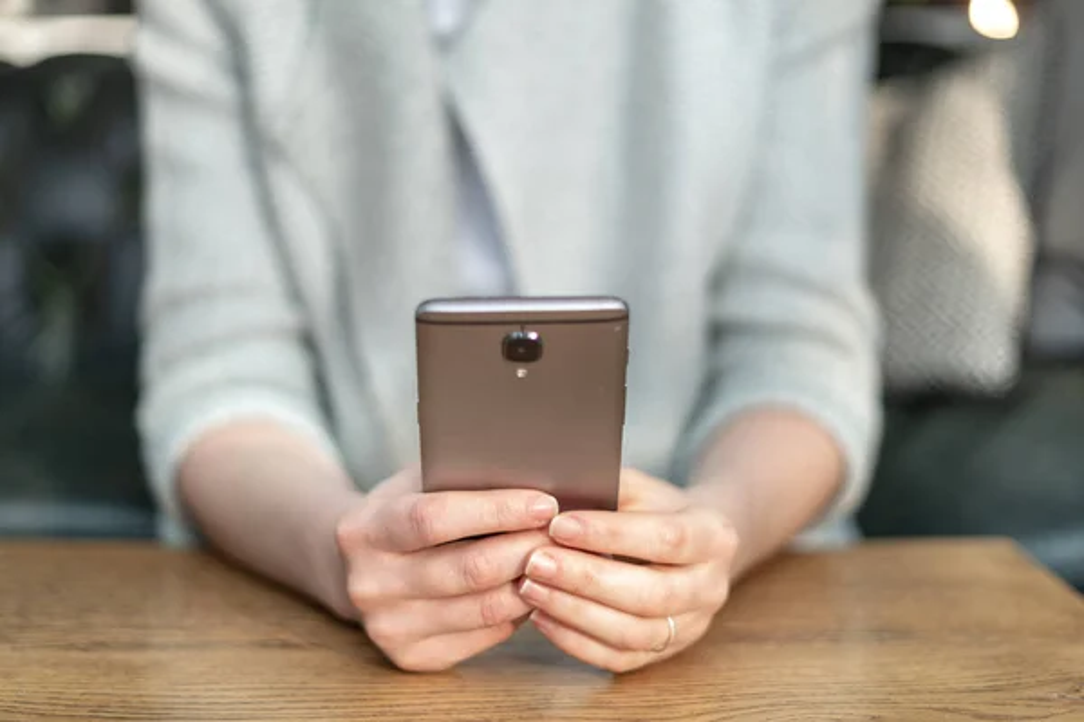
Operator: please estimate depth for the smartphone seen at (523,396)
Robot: 706 millimeters
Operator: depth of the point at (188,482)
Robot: 902 millimeters
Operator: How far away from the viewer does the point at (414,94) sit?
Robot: 951 millimeters
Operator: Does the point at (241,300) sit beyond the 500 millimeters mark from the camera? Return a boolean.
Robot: true
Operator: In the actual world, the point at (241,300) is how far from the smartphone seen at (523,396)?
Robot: 306 millimeters
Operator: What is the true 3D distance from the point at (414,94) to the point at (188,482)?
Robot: 216 millimeters
